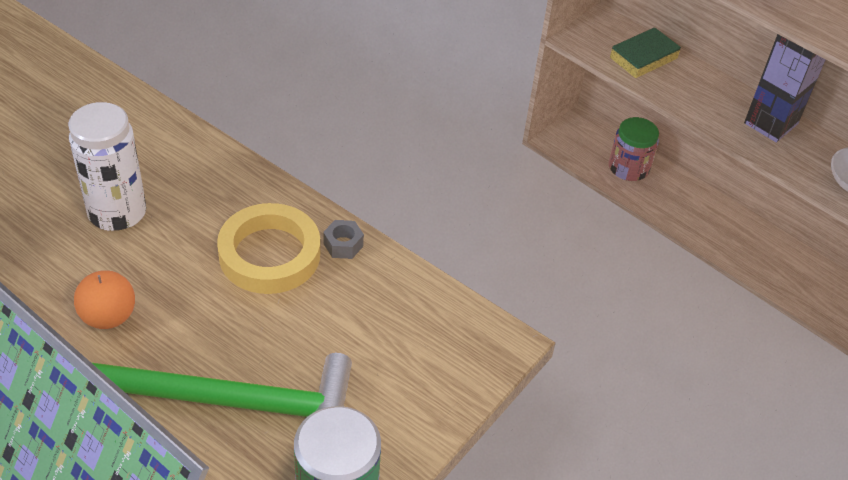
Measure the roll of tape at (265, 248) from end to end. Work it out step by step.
Actual span ≈ 10.7 cm
Endpoints: (218, 248), (319, 248)
Apparent span = 319 - 218 = 101 px
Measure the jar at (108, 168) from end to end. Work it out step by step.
Actual span ≈ 14.5 cm
Endpoints: (93, 103), (122, 229)
Apparent span = √((122 - 93)² + (229 - 103)²) = 129 px
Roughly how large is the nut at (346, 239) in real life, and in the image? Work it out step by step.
Actual span ≈ 4.4 cm
Endpoints: (323, 239), (363, 239)
Apparent span = 363 - 323 = 40 px
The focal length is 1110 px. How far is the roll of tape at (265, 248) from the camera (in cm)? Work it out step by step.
Depth = focal length × actual span / apparent span = 1110 × 10.7 / 101 = 117.6 cm
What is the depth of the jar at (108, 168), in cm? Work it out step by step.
Depth = focal length × actual span / apparent span = 1110 × 14.5 / 129 = 124.8 cm
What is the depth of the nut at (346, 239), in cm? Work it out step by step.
Depth = focal length × actual span / apparent span = 1110 × 4.4 / 40 = 122.1 cm
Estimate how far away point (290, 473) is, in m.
1.04
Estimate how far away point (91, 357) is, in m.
1.11
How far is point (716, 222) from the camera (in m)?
2.23
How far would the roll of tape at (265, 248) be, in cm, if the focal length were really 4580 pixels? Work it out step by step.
Depth = focal length × actual span / apparent span = 4580 × 10.7 / 101 = 485.2 cm
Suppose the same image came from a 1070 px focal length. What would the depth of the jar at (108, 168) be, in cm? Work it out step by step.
Depth = focal length × actual span / apparent span = 1070 × 14.5 / 129 = 120.3 cm
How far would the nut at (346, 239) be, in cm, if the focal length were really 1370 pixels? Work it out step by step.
Depth = focal length × actual span / apparent span = 1370 × 4.4 / 40 = 150.7 cm
